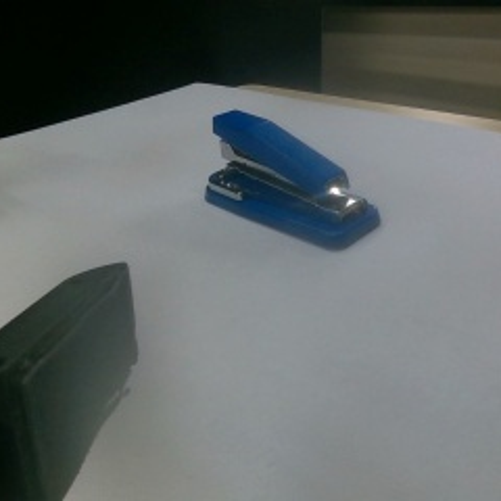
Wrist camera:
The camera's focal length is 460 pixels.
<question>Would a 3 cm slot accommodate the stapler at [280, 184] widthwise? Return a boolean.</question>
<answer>false</answer>
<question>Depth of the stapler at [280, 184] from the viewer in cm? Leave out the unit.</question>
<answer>30.4</answer>
